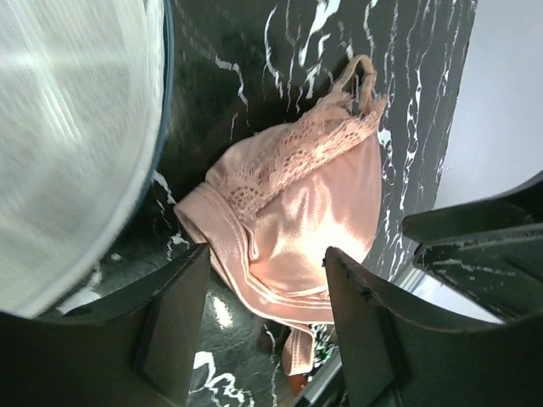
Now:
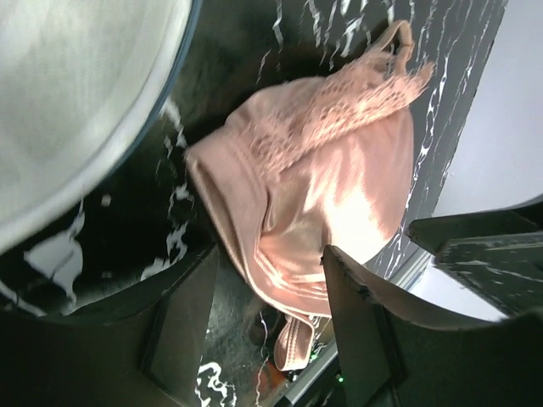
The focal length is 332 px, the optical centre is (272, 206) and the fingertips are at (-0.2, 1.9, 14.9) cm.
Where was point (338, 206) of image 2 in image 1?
[312, 231]
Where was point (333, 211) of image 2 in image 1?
[309, 236]
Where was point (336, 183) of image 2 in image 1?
[307, 214]
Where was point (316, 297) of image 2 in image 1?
[313, 306]
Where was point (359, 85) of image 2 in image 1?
[315, 132]
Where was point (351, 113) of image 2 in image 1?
[311, 157]
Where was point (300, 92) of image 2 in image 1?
[267, 143]
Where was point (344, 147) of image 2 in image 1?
[309, 185]
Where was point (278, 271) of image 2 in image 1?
[271, 290]
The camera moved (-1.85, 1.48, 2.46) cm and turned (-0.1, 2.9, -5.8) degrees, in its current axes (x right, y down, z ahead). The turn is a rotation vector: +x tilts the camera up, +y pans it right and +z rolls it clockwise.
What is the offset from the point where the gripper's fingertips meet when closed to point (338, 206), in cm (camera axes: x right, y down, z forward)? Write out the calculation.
Same point in image 1: (312, 231)
Lens distortion: small
Without the rotation = (312, 231) rotated by (0.1, -2.9, 5.8) degrees = (292, 233)
Parallax in x = 292 - 338 = -46 px
Pixels from centre = 292 - 272 = 20 px
Depth = (focal length × move right - pixels from centre × move ahead) / parallax = (332 × (-1.85) - 20 × 2.46) / (-46) = (-614.2 - 49.2) / (-46) = -663.4 / (-46) = 14.4 cm
Right of the camera = (x - centre x) × depth / focal length = (338 - 272) × 14.4 / 332 = 2.9 cm
Down from the camera = (y - centre y) × depth / focal length = (206 - 206) × 14.4 / 332 = 0.0 cm
Offset = (right, down, depth) - fingertips = (2.9, 0.0, 14.4) - (-0.2, 1.9, 14.9) = (3.1, -1.9, -0.5) cm
Between the fingers? maybe
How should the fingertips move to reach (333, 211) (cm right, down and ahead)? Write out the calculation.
Same point in image 1: (309, 236)
Lens distortion: small
Without the rotation = (309, 236) rotated by (0.1, -2.9, 5.8) degrees = (289, 238)
Parallax in x = 289 - 333 = -44 px
Pixels from centre = 289 - 272 = 17 px
Depth = (focal length × move right - pixels from centre × move ahead) / parallax = (332 × (-1.85) - 17 × 2.46) / (-44) = (-614.2 - 41.82) / (-44) = -656.02 / (-44) = 14.9 cm
Right of the camera = (x - centre x) × depth / focal length = (333 - 272) × 14.9 / 332 = 2.7 cm
Down from the camera = (y - centre y) × depth / focal length = (211 - 206) × 14.9 / 332 = 0.2 cm
Offset = (right, down, depth) - fingertips = (2.7, 0.2, 14.9) - (-0.2, 1.9, 14.9) = (2.9, -1.7, 0.0) cm
Between the fingers? maybe
